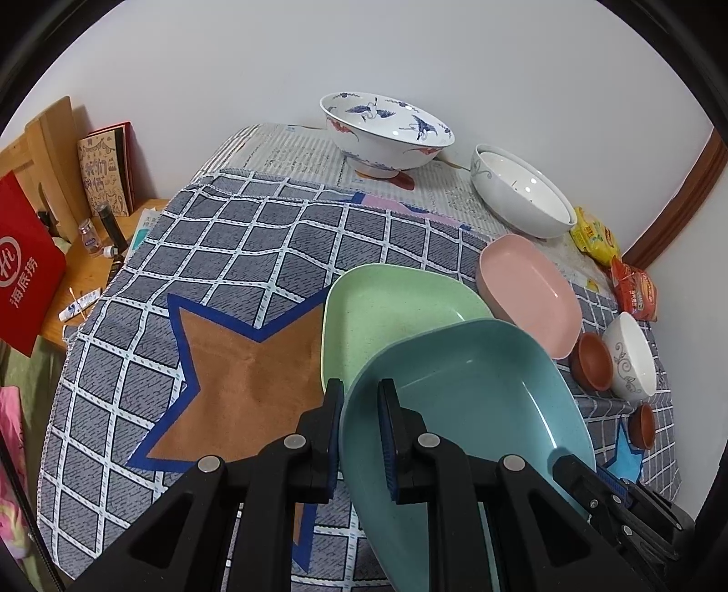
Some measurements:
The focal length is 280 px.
The green plate seen at column 387, row 310 and the spot at column 159, row 195 differ in depth, and the closer of them is the green plate seen at column 387, row 310.
From the look of it, the spot at column 141, row 380 is fourteen centimetres from the camera.
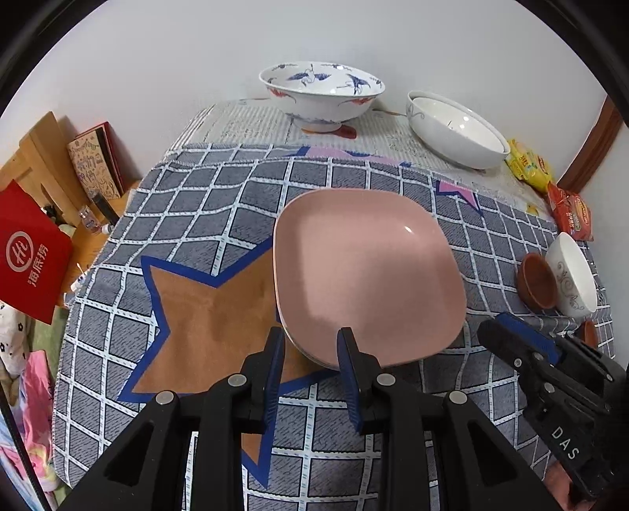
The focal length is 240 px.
The spot at column 224, row 407 and the spot at column 468, row 111 differ in depth, and the closer of them is the spot at column 224, row 407.
From the look of it, the checked cloth seen at column 220, row 220 is twenty centimetres from the camera.
